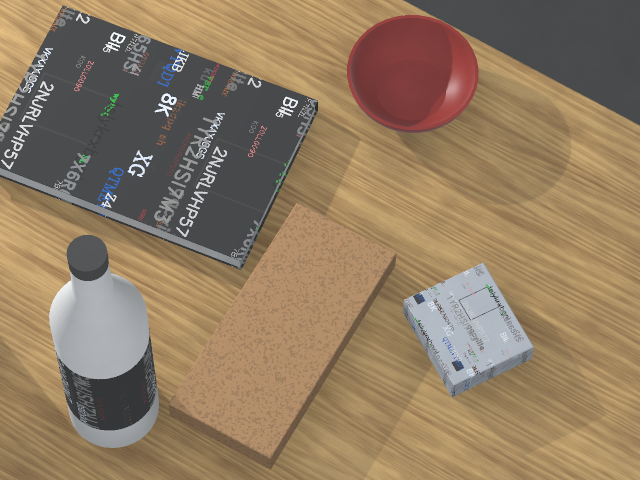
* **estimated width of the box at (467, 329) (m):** 0.08
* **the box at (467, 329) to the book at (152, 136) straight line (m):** 0.33
